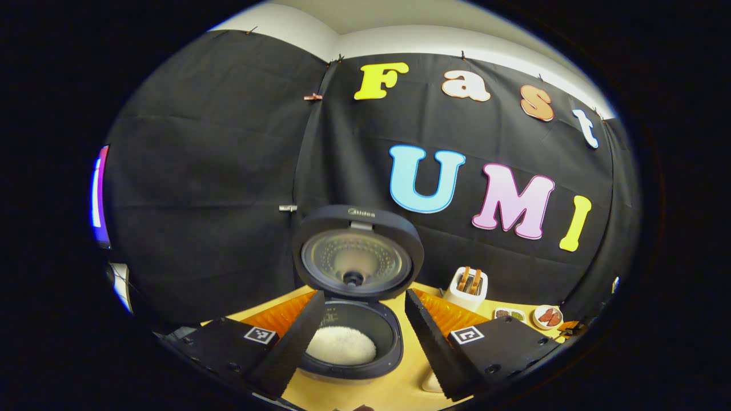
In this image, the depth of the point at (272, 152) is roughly eighty centimetres.
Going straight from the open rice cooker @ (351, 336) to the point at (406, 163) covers seventy-seven centimetres.
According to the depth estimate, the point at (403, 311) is fifty-three centimetres from the camera.
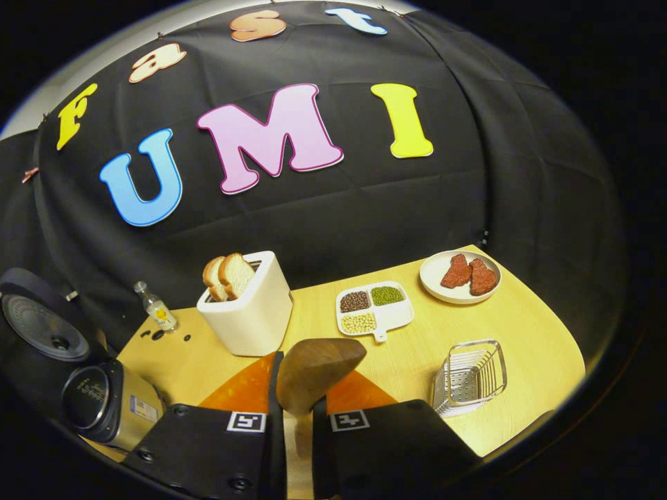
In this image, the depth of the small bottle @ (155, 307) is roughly forty-four centimetres.
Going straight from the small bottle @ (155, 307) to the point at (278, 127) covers sixty-six centimetres.
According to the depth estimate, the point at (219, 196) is fifty-five centimetres from the camera.
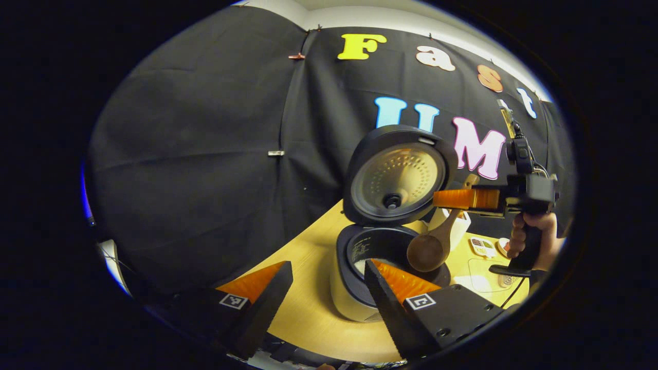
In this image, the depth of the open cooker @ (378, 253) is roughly forty centimetres.
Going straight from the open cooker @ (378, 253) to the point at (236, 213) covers seventy-one centimetres.
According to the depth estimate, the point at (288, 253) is forty-six centimetres from the camera.
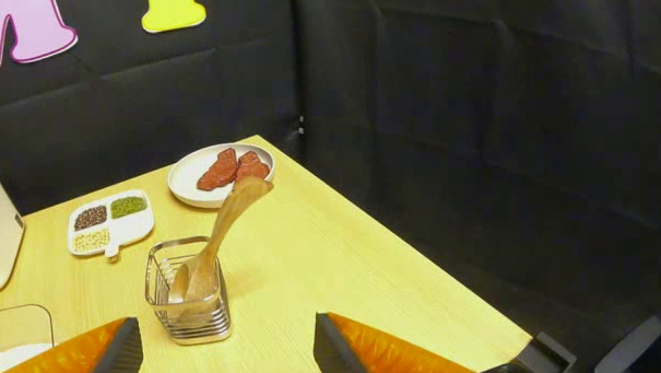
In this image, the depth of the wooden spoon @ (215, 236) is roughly thirty centimetres.
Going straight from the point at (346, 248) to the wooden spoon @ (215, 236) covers twenty-two centimetres.
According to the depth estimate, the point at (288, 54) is ninety-six centimetres from the camera.
